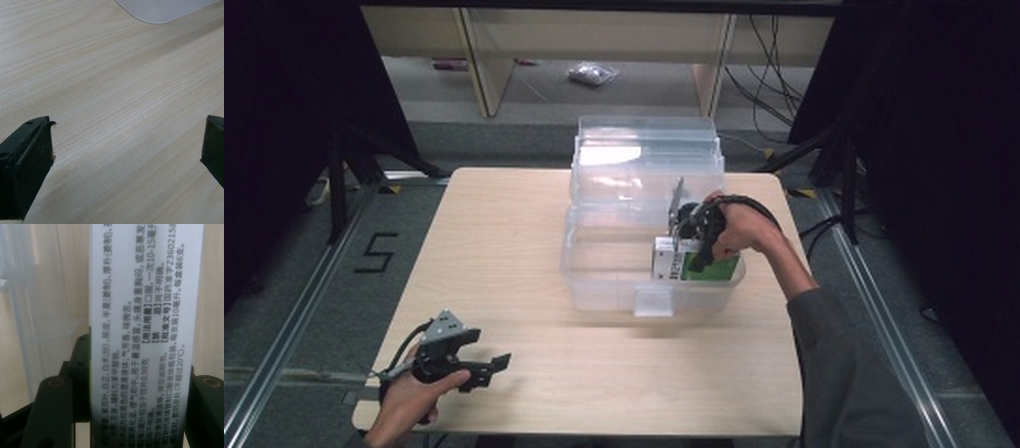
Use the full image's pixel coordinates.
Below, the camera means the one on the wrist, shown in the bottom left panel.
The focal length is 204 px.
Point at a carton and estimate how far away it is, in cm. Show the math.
Location: (145, 331)
Edge pixels: (90, 336), (193, 336)
Size in the image = 193 − 90 = 103 px
True size ≈ 3.2 cm
Depth = focal length × true size ÷ size in the image = 204 × 3.2 ÷ 103 = 6.3 cm
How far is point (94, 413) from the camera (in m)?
0.07
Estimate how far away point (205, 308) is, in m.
0.20
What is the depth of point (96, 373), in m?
0.07
